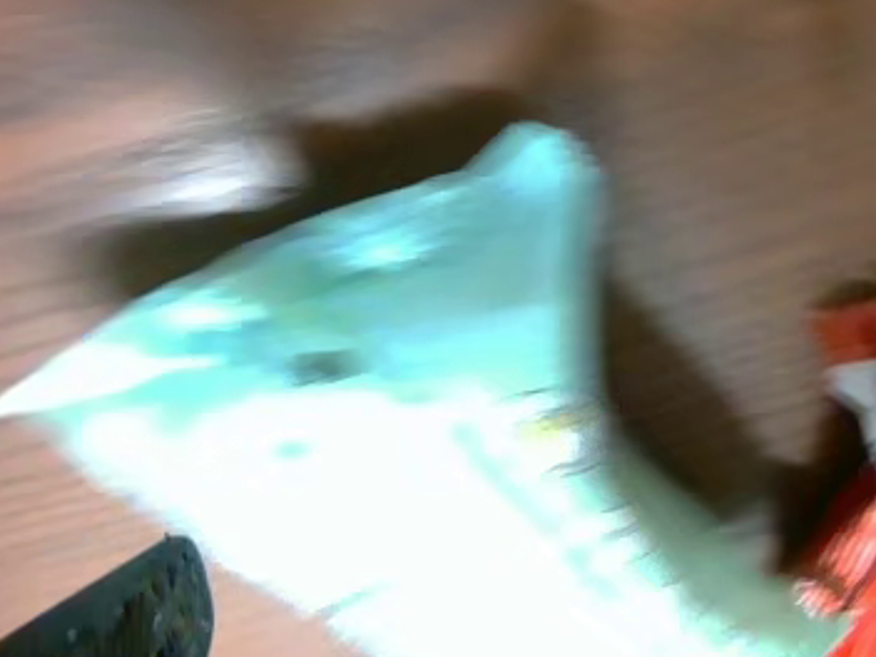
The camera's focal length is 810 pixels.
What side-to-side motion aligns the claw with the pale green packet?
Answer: 1.0 in left
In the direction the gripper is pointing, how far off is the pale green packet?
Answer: about 0.5 in
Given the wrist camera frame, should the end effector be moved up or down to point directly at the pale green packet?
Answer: up
